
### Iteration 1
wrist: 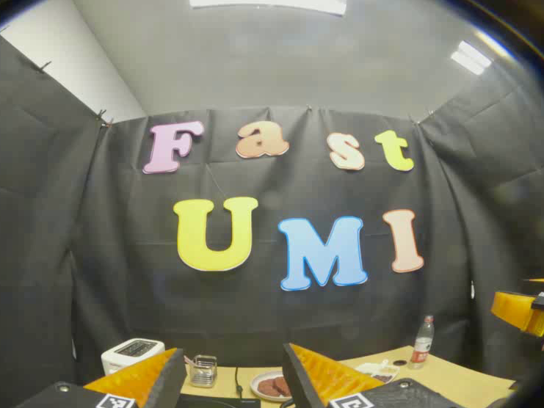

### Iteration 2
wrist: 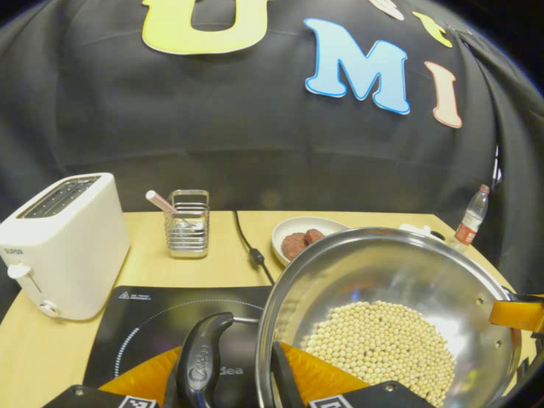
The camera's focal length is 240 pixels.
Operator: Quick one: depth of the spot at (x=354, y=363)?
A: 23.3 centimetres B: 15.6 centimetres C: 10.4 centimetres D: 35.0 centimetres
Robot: B
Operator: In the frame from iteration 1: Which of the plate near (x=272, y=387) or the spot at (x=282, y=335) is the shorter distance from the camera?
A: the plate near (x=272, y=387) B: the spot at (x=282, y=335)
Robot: A
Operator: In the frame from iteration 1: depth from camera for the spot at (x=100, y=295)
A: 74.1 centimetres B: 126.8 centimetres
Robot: A
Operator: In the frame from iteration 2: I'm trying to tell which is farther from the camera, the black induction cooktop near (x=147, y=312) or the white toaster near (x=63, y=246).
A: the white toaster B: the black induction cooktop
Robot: B
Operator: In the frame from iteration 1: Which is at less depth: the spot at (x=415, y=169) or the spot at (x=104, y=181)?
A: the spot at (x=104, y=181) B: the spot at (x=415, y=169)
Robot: A
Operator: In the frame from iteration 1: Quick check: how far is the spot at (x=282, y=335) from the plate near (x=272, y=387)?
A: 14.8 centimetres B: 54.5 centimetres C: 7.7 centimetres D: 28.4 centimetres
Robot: D
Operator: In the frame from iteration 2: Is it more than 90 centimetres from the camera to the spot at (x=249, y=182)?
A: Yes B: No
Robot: B
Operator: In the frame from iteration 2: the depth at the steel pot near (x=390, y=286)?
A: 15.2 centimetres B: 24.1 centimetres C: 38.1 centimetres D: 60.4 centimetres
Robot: B
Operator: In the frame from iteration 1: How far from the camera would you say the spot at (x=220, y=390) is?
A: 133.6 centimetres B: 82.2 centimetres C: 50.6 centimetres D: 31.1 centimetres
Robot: C
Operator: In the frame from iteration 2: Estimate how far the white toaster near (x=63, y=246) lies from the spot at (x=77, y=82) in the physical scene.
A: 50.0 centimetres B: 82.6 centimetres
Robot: A
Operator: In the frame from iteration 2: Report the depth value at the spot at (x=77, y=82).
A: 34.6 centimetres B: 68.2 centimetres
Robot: A
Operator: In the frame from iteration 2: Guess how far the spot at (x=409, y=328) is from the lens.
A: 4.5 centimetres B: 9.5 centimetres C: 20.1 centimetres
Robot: C
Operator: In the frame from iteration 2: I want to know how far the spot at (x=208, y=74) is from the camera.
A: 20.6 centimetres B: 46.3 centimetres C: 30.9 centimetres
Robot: B
